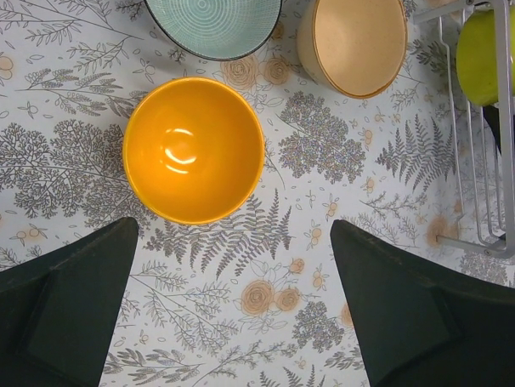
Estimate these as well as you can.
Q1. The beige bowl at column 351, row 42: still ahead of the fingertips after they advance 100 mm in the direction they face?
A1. Yes

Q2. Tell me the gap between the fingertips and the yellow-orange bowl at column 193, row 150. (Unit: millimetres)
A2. Roughly 149 mm

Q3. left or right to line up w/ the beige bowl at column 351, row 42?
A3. Right

